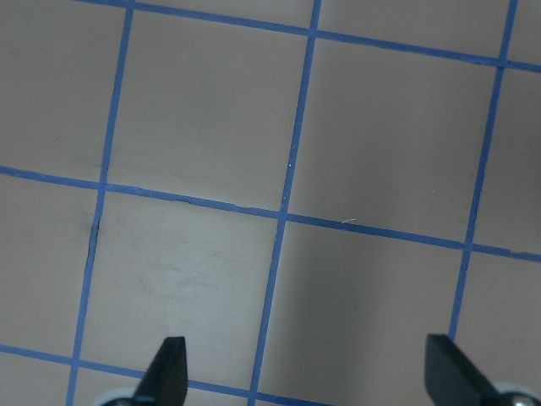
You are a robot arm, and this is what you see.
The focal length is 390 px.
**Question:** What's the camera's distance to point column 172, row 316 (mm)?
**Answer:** Approx. 516 mm

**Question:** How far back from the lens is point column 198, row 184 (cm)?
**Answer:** Approx. 51.3 cm

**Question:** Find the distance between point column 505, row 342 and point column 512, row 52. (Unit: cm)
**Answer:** Approx. 37.4 cm

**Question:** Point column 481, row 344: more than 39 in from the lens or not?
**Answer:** No

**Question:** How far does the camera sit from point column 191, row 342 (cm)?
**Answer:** Approx. 51.6 cm

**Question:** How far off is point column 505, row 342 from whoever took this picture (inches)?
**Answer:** Approx. 19.9 in

